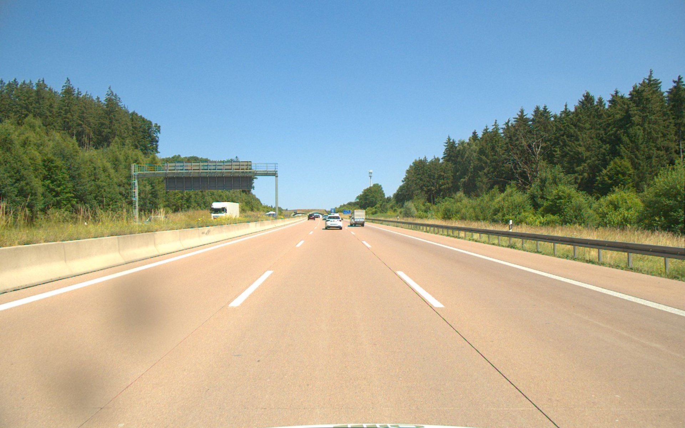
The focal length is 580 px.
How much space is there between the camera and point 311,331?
7.61m

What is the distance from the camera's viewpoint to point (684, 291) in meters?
11.9

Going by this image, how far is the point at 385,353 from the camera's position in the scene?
21.1ft

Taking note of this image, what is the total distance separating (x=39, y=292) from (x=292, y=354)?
23.6ft

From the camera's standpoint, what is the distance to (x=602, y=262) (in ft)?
60.9

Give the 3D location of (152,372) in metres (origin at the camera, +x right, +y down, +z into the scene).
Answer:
(-1.90, 1.49, 5.59)

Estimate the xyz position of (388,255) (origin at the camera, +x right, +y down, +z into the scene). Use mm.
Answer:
(1523, 1610, 21727)

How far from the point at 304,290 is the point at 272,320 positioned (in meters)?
3.33

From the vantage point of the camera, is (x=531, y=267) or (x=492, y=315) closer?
(x=492, y=315)

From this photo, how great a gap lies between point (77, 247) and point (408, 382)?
463 inches

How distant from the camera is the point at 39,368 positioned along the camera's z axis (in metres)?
5.72

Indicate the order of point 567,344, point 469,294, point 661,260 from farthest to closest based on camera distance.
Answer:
point 661,260, point 469,294, point 567,344

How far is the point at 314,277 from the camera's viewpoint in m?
14.0

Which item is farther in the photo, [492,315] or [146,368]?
[492,315]

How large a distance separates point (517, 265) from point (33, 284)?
13.1m

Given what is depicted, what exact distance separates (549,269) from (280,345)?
471 inches

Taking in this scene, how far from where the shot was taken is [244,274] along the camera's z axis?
48.3 feet

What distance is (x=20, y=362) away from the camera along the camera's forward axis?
5.93 meters

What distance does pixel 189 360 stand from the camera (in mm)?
6055

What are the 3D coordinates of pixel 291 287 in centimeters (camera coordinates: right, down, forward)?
(-119, 154, 1207)

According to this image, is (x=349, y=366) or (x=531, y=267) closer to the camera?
(x=349, y=366)

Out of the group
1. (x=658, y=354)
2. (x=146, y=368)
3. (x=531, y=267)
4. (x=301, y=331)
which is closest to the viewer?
(x=146, y=368)

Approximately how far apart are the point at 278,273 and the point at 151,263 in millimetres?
5246
